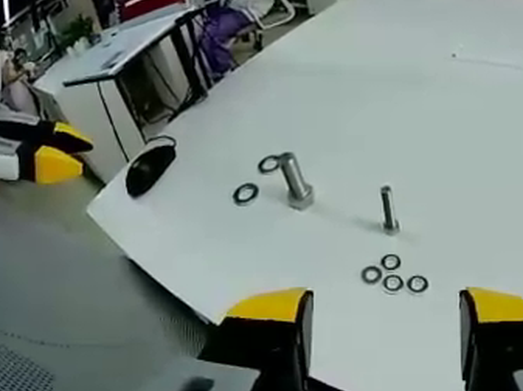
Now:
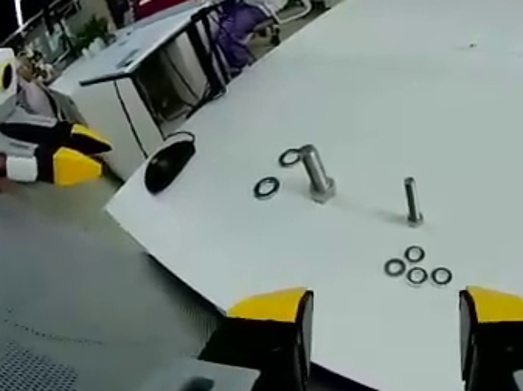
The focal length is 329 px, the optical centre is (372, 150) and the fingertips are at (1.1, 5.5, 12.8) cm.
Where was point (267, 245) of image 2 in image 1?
[246, 251]
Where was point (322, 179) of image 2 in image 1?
[300, 186]
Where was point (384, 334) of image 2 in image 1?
[363, 340]
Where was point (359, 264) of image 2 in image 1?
[336, 271]
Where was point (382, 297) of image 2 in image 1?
[362, 303]
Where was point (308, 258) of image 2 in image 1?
[287, 265]
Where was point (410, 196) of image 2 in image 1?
[386, 204]
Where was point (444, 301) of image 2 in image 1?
[422, 308]
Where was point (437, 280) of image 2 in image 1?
[413, 287]
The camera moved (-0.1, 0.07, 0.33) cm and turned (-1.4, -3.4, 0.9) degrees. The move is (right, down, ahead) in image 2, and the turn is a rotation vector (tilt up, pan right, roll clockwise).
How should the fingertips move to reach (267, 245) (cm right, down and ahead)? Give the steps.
Same point in image 1: (246, 251)
Lens distortion: too large to triangulate
Estimated depth ≈ 33.2 cm
Right of the camera ≈ -11.3 cm
Down from the camera ≈ 10.4 cm
From the fingertips = (right, down, depth) - fingertips = (-11.3, 10.4, 33.2) - (1.1, 5.5, 12.8) = (-12.4, 4.9, 20.4) cm
Is that point where the fingertips would close? no
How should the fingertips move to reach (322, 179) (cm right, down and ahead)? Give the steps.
Same point in image 1: (300, 186)
Lens distortion: small
Without the rotation = (300, 186) rotated by (1.4, 3.4, -0.9) degrees = (321, 178)
Shift in x = 321 - 322 = -1 px, too small to triangulate
Estimated depth ≈ 35.5 cm
Right of the camera = (x - centre x) × depth / focal length = (322 - 372) × 35.5 / 329 = -5.4 cm
Down from the camera = (y - centre y) × depth / focal length = (179 - 150) × 35.5 / 329 = 3.1 cm
From the fingertips = (right, down, depth) - fingertips = (-5.4, 3.1, 35.5) - (1.1, 5.5, 12.8) = (-6.5, -2.4, 22.7) cm
Is that point where the fingertips would close? no
